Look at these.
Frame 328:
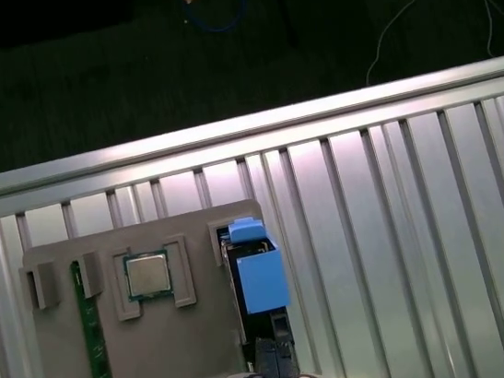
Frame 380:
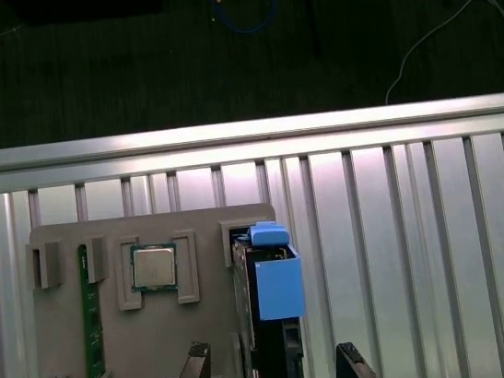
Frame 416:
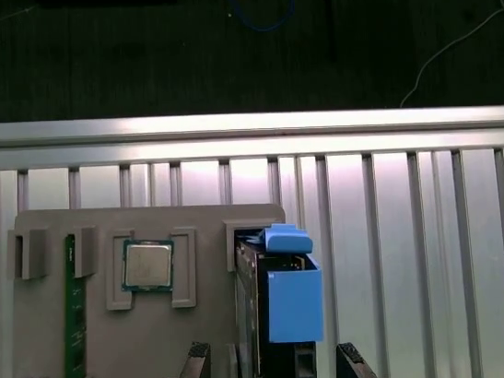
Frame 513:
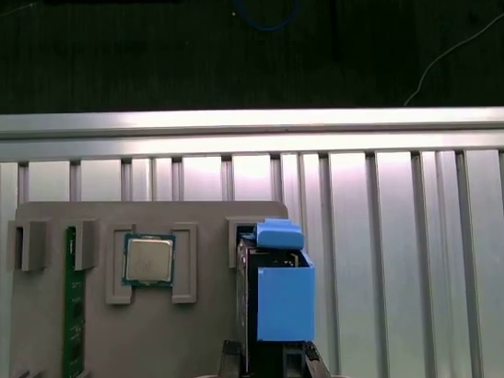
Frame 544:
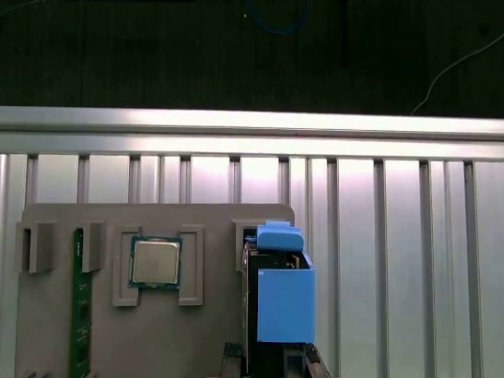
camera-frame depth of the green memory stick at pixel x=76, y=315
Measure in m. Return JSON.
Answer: {"result_m": 0.246}
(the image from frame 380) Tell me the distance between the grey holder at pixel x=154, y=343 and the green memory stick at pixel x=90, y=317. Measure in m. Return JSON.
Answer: {"result_m": 0.055}
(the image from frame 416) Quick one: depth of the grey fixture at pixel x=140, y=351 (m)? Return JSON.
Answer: {"result_m": 0.267}
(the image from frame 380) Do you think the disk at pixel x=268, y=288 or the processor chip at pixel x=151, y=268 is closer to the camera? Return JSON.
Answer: {"result": "disk"}
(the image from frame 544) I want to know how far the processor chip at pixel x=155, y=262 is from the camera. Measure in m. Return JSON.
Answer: {"result_m": 0.261}
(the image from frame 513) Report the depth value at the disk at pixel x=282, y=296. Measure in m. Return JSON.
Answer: {"result_m": 0.120}
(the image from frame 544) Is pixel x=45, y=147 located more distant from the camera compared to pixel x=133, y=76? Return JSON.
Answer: {"result": false}
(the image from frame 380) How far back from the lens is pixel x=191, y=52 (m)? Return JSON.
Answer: {"result_m": 1.152}
